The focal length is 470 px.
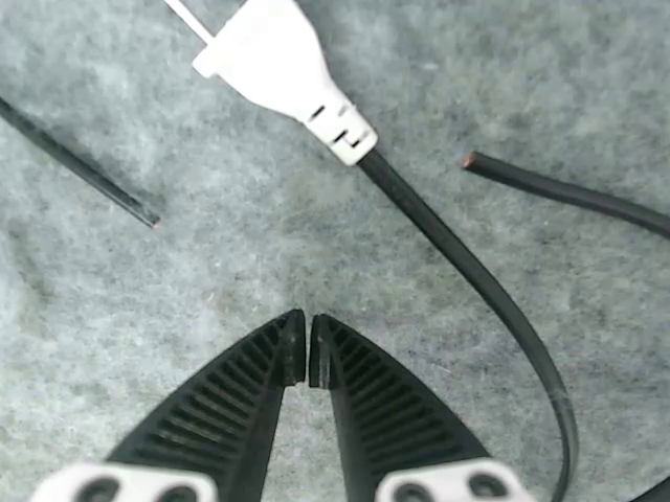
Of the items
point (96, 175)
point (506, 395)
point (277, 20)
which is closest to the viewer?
point (277, 20)

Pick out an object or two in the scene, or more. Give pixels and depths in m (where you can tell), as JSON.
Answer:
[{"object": "white two-prong plug", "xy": [277, 63], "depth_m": 0.093}, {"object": "thick black cable", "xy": [471, 272]}]

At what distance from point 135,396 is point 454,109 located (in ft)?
0.377

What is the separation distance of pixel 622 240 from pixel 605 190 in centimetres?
1.4

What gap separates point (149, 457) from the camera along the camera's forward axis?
79mm

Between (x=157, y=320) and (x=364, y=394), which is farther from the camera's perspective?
(x=157, y=320)

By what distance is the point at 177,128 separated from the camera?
108mm

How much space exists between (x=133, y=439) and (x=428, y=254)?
75mm

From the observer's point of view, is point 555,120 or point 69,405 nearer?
point 555,120

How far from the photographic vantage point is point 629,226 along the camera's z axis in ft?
0.376

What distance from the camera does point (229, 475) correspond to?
0.076 meters

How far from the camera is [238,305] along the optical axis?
0.406 ft

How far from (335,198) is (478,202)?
3.4 cm

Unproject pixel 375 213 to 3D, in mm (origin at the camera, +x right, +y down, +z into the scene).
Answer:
(7, -9, 115)

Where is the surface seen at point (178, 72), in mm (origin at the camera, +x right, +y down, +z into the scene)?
(-37, -39, 104)

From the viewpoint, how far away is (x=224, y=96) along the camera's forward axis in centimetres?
10.5

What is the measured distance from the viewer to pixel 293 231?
0.116 meters

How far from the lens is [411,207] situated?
11.2 cm
